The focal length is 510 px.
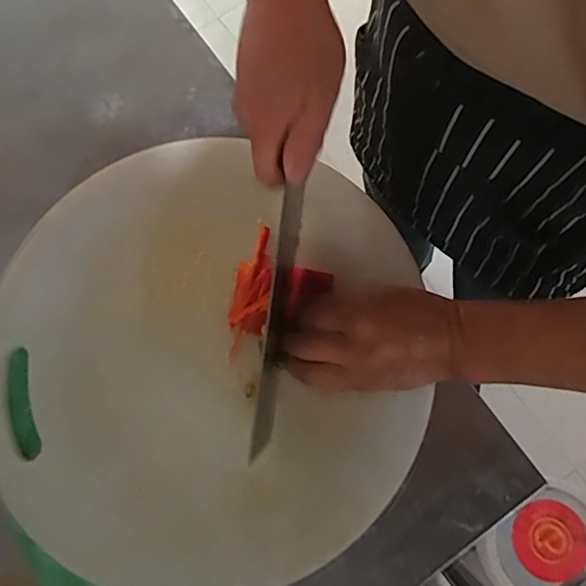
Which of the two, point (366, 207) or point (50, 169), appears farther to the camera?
point (50, 169)

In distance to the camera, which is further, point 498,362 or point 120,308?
point 120,308

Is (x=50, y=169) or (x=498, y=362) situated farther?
(x=50, y=169)

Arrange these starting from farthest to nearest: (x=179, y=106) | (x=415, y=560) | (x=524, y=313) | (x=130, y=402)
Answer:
(x=179, y=106) > (x=130, y=402) > (x=415, y=560) > (x=524, y=313)

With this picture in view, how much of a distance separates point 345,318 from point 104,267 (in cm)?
22.9

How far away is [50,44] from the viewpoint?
1.768ft

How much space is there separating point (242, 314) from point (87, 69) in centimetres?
32.2

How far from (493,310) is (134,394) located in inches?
11.62

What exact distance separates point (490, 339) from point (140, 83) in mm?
415

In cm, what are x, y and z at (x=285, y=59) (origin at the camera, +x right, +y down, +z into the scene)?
(-0.5, -14.8, 31.7)

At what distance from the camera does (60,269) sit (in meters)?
0.457

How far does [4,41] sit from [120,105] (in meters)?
0.168

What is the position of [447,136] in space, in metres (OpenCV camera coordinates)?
(0.119, -0.121, 0.385)

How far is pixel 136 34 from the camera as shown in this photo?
527 mm

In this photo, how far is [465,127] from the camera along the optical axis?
1.182ft

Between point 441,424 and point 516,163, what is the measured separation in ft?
0.699

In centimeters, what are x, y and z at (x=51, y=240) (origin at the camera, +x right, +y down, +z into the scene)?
(-21.5, -4.7, 46.0)

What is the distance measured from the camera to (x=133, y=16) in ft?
1.743

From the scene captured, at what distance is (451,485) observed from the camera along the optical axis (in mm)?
406

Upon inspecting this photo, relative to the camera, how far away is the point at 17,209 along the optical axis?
0.498m

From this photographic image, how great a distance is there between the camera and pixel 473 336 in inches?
13.85

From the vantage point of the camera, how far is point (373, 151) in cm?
55.4

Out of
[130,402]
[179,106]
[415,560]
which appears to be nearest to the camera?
[415,560]
